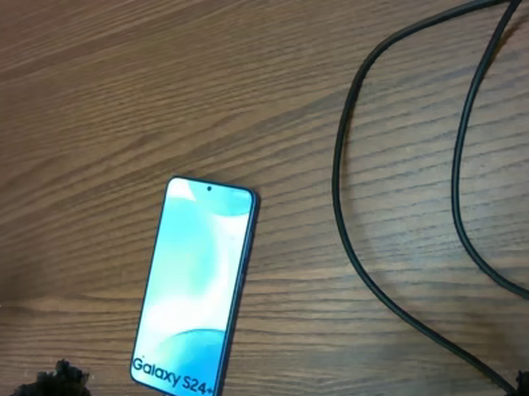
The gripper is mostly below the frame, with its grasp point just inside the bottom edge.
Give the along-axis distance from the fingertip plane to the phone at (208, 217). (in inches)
8.3 inches
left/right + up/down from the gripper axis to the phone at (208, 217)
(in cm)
left 7.2 centimeters / down 4.5 centimeters
